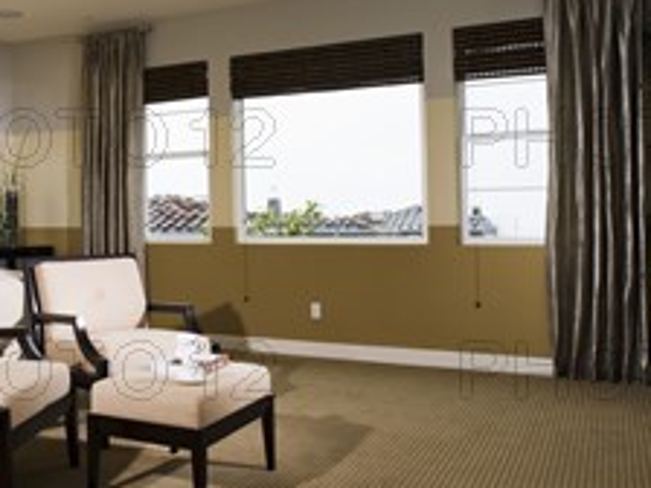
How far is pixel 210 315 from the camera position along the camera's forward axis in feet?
19.1

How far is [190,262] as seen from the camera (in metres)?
5.87

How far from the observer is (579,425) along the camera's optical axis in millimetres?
3882

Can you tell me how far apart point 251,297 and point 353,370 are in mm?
1028

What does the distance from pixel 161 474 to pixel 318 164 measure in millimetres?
3129

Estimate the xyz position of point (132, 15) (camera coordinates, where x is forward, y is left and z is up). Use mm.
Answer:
(5640, 1440, 1702)

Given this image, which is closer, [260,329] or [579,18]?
[579,18]

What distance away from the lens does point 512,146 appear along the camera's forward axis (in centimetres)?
514

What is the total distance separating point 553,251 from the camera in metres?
4.90

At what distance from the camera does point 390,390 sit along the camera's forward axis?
14.8 ft

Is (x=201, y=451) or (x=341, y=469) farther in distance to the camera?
(x=341, y=469)

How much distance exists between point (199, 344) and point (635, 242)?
108 inches

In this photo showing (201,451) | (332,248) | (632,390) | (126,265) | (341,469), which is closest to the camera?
(201,451)

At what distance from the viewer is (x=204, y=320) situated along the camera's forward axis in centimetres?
585

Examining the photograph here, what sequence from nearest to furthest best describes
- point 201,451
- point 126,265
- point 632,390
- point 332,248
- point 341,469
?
point 201,451, point 341,469, point 126,265, point 632,390, point 332,248

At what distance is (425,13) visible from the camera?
5.23m

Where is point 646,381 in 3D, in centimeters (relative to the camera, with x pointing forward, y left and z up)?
(481, -170, -75)

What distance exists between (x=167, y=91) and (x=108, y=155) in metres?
0.67

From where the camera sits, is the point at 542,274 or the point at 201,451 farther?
the point at 542,274

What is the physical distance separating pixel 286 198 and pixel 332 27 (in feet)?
4.02

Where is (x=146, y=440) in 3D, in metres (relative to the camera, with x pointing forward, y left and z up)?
(2.55, 0.59, -0.65)

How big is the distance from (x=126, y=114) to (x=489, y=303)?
2922mm

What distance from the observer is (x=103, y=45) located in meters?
5.87
